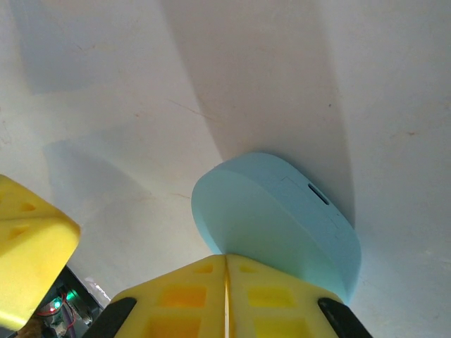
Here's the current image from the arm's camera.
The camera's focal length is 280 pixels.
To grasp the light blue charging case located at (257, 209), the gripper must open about 3.0 cm.
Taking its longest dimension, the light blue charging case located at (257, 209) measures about 5.4 cm.
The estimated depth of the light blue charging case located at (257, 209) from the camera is 7.9 cm.
